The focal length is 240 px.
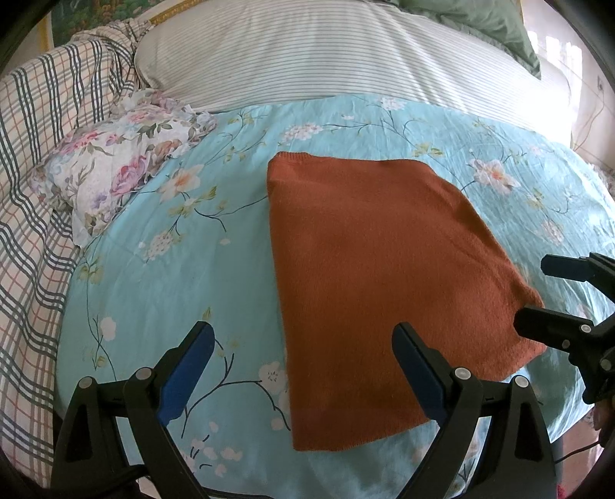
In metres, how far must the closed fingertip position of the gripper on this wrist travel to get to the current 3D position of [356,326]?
0.05

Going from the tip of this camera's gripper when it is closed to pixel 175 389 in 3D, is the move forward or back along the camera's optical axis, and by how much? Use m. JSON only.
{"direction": "back", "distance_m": 0.064}

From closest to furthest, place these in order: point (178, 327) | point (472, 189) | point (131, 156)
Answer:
point (178, 327), point (472, 189), point (131, 156)

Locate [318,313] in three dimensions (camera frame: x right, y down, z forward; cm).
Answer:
(1.1, 4.0, 16.5)

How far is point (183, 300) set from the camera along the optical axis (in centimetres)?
22.6

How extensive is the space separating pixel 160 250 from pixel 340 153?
313mm

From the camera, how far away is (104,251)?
0.29 meters

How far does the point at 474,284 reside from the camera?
16.2 cm

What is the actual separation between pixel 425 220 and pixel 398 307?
105 millimetres

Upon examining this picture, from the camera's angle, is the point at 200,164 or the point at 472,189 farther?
the point at 200,164

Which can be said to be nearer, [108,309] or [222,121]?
[108,309]

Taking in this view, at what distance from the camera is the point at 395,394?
12.7 centimetres

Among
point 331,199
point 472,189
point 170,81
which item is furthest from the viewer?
point 170,81

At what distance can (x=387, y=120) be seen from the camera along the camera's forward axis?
1.330ft

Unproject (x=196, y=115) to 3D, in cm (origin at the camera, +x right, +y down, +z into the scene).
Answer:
(-27.8, -37.1, 49.2)

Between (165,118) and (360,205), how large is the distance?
1.699 feet

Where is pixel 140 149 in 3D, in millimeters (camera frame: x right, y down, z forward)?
(-343, -228, 375)

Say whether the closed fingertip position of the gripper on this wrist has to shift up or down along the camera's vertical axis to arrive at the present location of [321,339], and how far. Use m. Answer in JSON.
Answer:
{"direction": "down", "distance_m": 0.020}

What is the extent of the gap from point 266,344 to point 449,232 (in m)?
0.20

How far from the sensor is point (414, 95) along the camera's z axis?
43.7 centimetres

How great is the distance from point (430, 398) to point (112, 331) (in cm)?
30.7

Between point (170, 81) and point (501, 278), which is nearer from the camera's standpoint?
point (501, 278)

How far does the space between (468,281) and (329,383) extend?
0.459 ft

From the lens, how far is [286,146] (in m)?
0.38

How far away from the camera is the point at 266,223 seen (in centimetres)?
28.4

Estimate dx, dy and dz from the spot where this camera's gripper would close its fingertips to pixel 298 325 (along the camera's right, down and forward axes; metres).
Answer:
(-0.002, 0.013, 0.031)

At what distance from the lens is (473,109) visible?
0.42 meters
